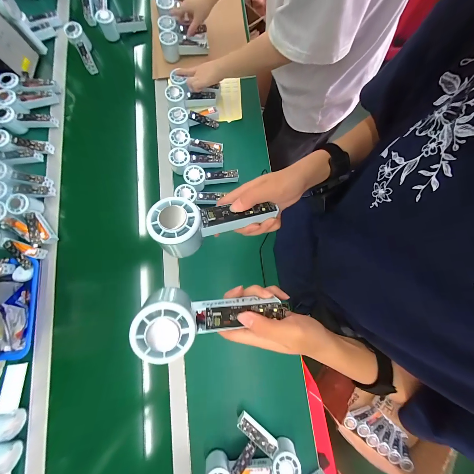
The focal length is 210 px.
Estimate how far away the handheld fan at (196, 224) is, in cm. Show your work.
Edges: (149, 209), (275, 217)
Real size ≈ 15.7 cm
Size in pixels = sqrt((275 - 149)^2 + (217 - 209)^2) = 126 px
Distance = focal length * real size / size in pixels = 210 * 15.7 / 126 = 26.2 cm
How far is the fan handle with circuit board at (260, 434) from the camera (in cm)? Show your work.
Edges: (238, 417), (276, 452)
Real size ≈ 11.8 cm
Size in pixels = sqrt((276 - 238)^2 + (452 - 417)^2) = 52 px
Distance = focal length * real size / size in pixels = 210 * 11.8 / 52 = 47.7 cm
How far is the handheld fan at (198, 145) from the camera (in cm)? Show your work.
Edges: (169, 136), (223, 147)
Real size ≈ 16.3 cm
Size in pixels = sqrt((223 - 169)^2 + (147 - 136)^2) = 55 px
Distance = focal length * real size / size in pixels = 210 * 16.3 / 55 = 62.2 cm
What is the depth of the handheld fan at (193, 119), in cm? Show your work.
Edges: (167, 118), (218, 122)
Real size ≈ 15.4 cm
Size in pixels = sqrt((218 - 167)^2 + (122 - 118)^2) = 51 px
Distance = focal length * real size / size in pixels = 210 * 15.4 / 51 = 63.4 cm
